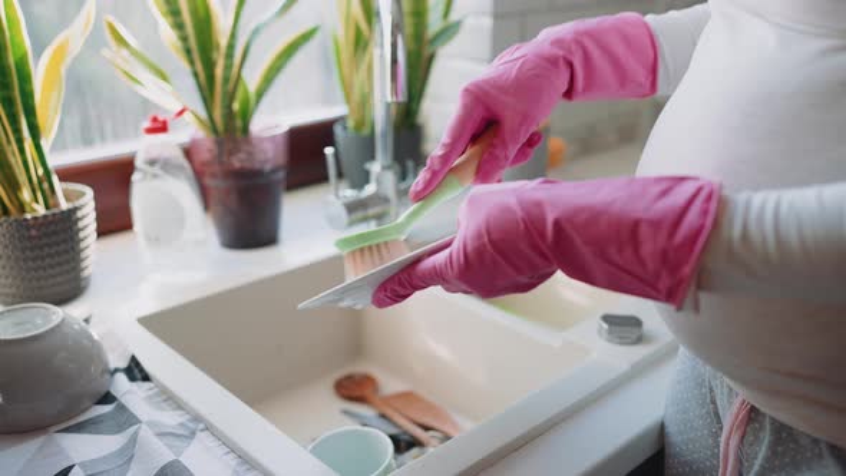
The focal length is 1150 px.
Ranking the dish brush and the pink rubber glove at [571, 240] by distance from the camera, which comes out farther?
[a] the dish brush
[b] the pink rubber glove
a
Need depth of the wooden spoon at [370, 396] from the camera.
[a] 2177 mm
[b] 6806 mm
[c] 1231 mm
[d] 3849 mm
c
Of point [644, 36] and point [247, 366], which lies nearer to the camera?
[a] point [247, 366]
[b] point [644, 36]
b
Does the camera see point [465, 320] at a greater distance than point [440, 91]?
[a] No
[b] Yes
a
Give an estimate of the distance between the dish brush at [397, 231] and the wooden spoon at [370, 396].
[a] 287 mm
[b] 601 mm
a
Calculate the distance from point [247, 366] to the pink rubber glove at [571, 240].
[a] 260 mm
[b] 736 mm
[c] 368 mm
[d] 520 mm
d
